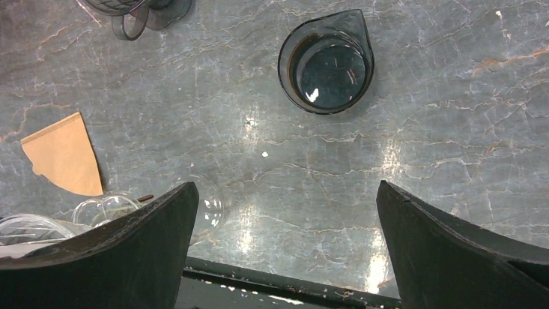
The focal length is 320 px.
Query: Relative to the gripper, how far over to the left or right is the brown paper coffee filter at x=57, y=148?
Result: Left: 32.8 centimeters.
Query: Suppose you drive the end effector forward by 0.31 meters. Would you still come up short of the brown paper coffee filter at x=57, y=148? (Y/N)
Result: N.
